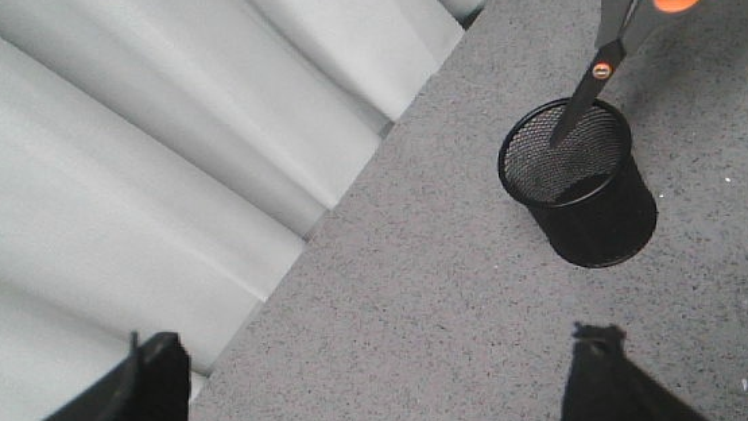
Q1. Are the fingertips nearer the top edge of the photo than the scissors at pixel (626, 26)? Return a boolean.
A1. false

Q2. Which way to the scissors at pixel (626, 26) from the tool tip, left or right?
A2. right

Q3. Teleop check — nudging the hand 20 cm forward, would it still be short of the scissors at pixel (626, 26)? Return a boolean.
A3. true

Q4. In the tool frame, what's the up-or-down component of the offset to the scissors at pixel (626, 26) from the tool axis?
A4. up: 2.8 cm

